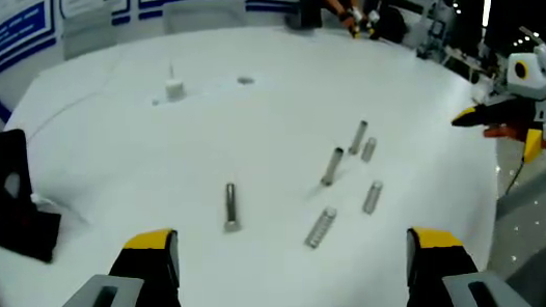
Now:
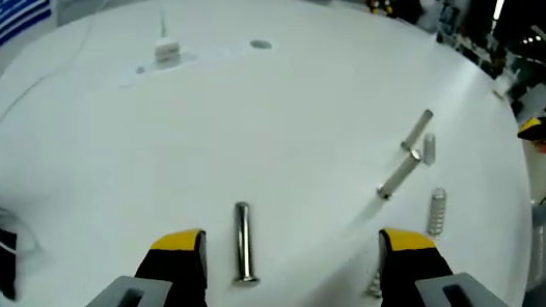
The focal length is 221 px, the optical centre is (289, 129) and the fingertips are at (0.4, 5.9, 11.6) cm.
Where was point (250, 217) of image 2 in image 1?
[236, 192]
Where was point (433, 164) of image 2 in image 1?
[370, 160]
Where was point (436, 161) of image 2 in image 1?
[373, 158]
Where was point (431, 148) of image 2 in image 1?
[370, 149]
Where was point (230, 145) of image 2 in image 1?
[224, 153]
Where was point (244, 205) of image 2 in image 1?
[232, 185]
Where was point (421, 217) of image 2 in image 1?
[361, 200]
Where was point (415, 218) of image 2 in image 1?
[355, 200]
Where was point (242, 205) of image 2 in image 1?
[231, 185]
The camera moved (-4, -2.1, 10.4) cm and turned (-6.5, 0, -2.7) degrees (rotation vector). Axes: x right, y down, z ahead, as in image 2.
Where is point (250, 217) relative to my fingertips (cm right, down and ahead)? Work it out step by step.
In image 1: (236, 192)
Lens distortion: small
Without the rotation = (236, 192) rotated by (6.5, 0, 2.7) degrees = (235, 163)
Disparity in y = 163 − 217 = -54 px
Pixels from centre = 163 − 129 = 34 px
Depth = (focal length × move down − pixels from centre × move ahead) / disparity = (221 × (-2.1) − 34 × 10.4) / (-54) = (-464.1 − 353.6) / (-54) = -817.7 / (-54) = 15.1 cm
Right of the camera ≈ -2.8 cm
Down from the camera ≈ 6.4 cm
Offset = (right, down, depth) − fingertips = (-2.8, 6.4, 15.1) − (0.4, 5.9, 11.6) = (-3.2, 0.5, 3.5) cm
Is that point where the fingertips would close? no
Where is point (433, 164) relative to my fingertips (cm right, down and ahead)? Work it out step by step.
In image 1: (370, 160)
Lens distortion: too large to triangulate
Depth ≈ 23.5 cm
Right of the camera ≈ 18.3 cm
Down from the camera ≈ 4.4 cm
Offset = (right, down, depth) − fingertips = (18.3, 4.4, 23.5) − (0.4, 5.9, 11.6) = (17.9, -1.5, 11.9) cm
Is that point where the fingertips would close? no
